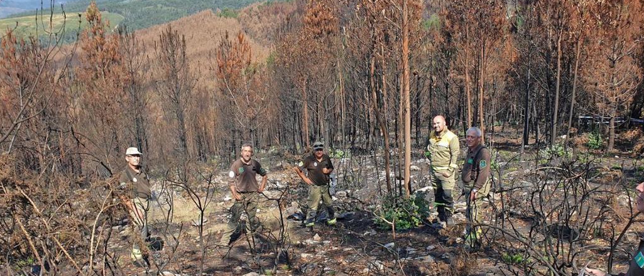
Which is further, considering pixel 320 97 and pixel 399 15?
pixel 320 97

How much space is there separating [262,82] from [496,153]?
17.5 meters

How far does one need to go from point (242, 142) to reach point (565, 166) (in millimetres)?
21978

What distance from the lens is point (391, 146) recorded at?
2086 cm

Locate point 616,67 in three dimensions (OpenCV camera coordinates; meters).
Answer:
(10.33, -2.47, 15.69)

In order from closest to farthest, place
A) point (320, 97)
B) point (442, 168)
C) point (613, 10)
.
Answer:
point (442, 168), point (613, 10), point (320, 97)

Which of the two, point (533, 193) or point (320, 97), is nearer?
point (533, 193)

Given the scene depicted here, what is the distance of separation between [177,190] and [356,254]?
1113 cm

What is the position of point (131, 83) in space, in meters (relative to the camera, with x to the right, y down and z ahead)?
(-9.99, -2.88, 24.93)

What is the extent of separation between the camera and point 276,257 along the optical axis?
6414 millimetres

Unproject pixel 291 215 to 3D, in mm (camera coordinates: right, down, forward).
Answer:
(-621, 1614, 9693)

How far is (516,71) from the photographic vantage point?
22796 mm

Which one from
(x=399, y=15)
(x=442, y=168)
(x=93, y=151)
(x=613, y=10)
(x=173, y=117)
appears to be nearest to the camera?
(x=442, y=168)

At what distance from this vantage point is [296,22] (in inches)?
1079

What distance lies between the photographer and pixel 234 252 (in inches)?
300

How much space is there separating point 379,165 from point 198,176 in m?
8.18

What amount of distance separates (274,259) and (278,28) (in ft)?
77.5

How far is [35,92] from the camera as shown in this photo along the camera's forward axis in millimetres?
12275

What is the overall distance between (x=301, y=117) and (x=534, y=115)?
14117 millimetres

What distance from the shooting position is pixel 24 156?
52.5ft

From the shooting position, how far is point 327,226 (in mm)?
8518

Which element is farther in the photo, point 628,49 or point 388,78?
point 628,49

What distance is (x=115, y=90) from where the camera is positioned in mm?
23521
